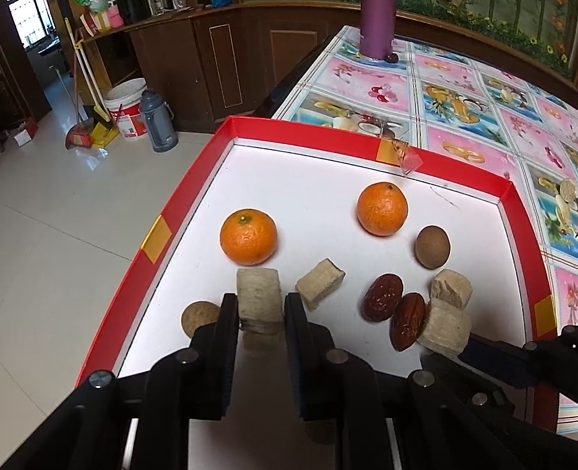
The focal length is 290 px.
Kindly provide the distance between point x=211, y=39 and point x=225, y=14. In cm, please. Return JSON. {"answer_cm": 15}
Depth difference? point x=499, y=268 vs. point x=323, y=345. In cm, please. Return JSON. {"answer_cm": 8}
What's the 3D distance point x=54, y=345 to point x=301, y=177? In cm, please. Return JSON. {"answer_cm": 120}
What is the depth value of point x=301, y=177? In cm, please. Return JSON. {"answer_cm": 21}
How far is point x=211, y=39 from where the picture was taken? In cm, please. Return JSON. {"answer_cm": 109}
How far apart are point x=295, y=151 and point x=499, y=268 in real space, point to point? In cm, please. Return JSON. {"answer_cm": 19}
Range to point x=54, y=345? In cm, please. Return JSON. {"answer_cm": 79}
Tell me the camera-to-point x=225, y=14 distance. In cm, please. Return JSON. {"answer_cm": 101}
